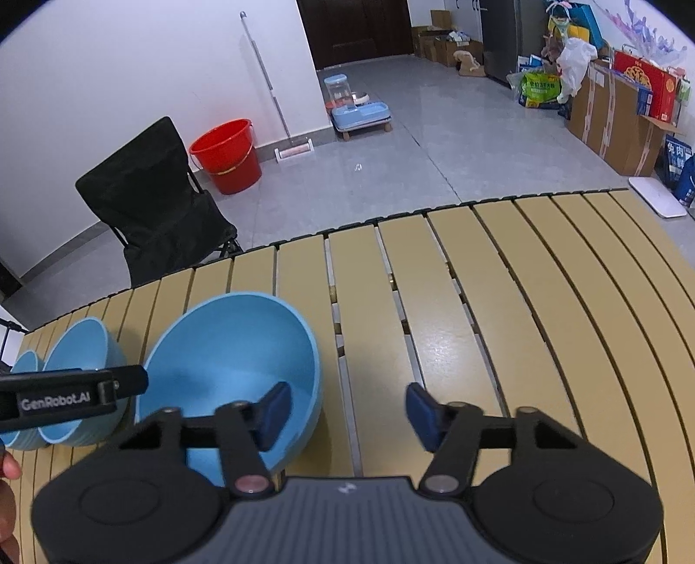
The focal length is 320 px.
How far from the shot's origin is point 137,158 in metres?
0.717

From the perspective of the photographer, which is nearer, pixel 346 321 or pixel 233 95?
pixel 346 321

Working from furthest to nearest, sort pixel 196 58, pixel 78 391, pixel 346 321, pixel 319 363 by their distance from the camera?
pixel 196 58
pixel 346 321
pixel 319 363
pixel 78 391

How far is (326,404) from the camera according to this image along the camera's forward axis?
0.813ft

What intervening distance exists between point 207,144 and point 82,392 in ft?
5.369

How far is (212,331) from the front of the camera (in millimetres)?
245

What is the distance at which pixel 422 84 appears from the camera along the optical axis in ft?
6.473

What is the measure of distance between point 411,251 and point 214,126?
5.134ft

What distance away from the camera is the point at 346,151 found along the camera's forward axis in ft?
4.743

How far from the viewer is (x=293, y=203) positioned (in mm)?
1276

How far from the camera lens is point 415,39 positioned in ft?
8.408

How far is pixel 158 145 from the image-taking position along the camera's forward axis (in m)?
0.734

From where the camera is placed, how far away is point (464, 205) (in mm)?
350

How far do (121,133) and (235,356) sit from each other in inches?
71.10

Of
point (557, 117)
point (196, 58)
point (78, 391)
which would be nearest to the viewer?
point (78, 391)

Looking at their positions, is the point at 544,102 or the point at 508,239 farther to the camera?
the point at 544,102

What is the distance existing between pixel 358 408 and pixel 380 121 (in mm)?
1622

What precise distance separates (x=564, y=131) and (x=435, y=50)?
193.3cm

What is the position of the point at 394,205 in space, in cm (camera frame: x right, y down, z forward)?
(16.5, -39.6, 113.9)

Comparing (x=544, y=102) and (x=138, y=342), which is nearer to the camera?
(x=138, y=342)

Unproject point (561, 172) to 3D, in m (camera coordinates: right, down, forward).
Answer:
(0.950, -0.631, 1.112)

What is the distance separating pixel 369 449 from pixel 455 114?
6.351ft

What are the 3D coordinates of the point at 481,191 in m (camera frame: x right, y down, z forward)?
(0.507, -0.470, 1.105)
